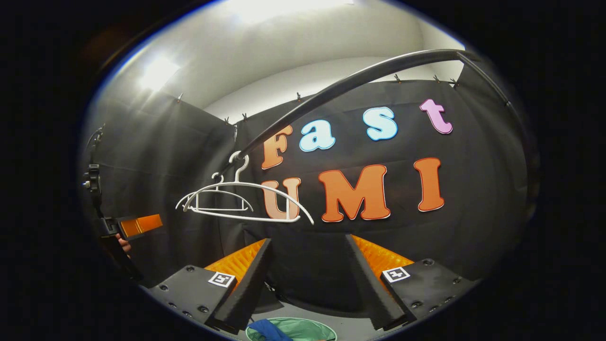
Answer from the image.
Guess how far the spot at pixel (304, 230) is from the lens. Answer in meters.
about 0.812 meters
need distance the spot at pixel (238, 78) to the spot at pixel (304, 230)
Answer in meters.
about 2.207 meters
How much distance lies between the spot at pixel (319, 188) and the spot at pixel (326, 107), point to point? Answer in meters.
about 0.567 meters
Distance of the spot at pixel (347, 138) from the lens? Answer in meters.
about 0.760 meters
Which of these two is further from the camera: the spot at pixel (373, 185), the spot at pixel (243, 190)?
the spot at pixel (243, 190)
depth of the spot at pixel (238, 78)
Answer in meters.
about 1.567 meters
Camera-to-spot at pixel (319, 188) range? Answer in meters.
about 0.795 meters
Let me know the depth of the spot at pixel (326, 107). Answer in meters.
about 0.864 meters
